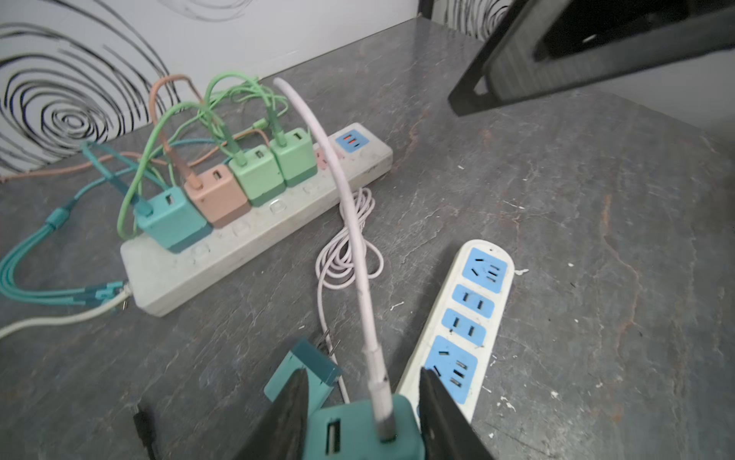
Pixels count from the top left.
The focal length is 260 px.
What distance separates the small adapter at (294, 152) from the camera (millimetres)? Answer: 263 mm
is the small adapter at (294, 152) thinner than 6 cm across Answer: yes
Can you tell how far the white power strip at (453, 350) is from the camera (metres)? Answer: 0.200 m
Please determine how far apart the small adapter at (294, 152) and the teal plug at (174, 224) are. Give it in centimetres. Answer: 12.4 cm
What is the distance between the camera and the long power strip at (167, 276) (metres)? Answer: 0.233 m
